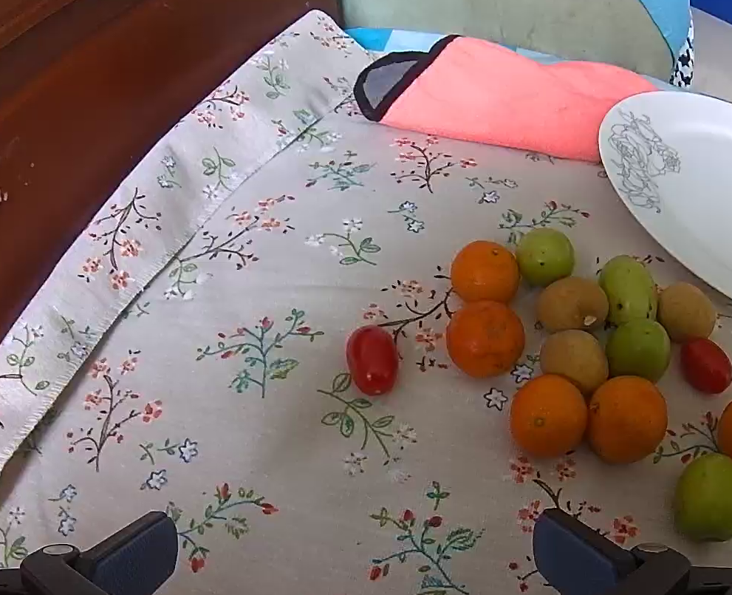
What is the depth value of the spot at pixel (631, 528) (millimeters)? roughly 176 millimeters
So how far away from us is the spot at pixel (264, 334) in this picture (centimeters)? roughly 25.2 centimeters
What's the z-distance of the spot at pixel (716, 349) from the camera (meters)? roughly 0.205 meters
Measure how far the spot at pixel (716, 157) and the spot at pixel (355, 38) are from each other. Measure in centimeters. roughly 31.5 centimeters
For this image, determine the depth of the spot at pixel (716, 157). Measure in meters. roughly 0.306 meters
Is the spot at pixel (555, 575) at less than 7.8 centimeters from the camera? nope
